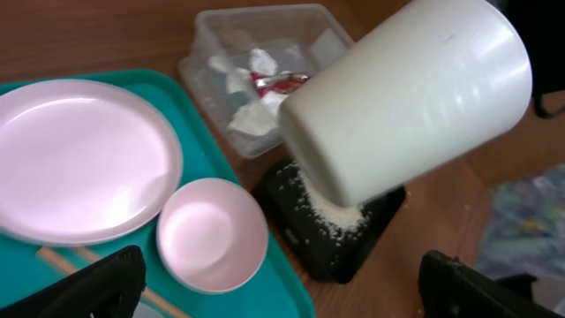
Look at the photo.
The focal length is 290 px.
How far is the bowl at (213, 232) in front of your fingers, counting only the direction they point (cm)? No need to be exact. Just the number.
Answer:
19
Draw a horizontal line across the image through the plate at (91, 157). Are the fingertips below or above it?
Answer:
below
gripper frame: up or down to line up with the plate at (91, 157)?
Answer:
down
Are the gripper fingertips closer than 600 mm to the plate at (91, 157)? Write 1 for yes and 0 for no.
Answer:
1
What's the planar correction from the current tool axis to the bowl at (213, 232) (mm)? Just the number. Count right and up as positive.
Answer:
-80, -147
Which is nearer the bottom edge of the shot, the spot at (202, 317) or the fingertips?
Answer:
the spot at (202, 317)
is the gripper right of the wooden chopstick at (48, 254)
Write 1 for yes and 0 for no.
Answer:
1
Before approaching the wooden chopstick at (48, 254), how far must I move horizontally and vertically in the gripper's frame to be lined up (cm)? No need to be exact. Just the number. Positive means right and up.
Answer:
-21, -12
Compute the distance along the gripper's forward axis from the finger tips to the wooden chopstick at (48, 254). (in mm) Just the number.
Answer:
120
